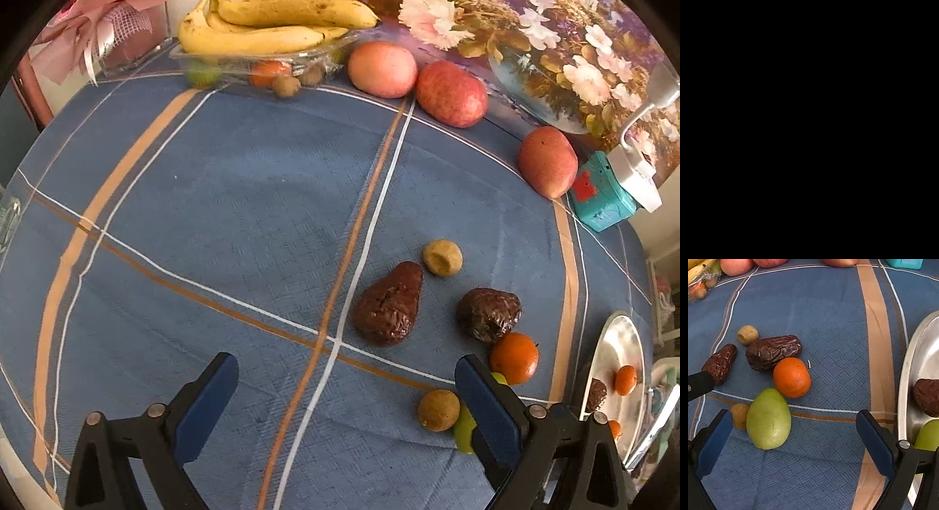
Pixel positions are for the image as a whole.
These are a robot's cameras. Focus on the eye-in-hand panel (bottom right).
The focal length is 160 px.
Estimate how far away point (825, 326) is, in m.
0.164
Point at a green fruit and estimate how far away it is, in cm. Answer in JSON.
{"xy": [769, 419], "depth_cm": 11.5}
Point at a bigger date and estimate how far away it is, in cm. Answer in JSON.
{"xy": [774, 352], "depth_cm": 14.3}
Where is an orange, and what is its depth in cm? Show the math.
Pixel: (792, 377)
Opposite edges: (782, 359), (800, 397)
Apparent size = sqrt((800 - 782)^2 + (397 - 359)^2) = 42 px
True size ≈ 3.5 cm
Depth = focal length * true size / apparent size = 160 * 3.5 / 42 = 13.3 cm
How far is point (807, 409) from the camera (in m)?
0.139
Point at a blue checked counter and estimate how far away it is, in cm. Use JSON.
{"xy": [820, 313], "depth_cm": 17.2}
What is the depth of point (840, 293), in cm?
17.6
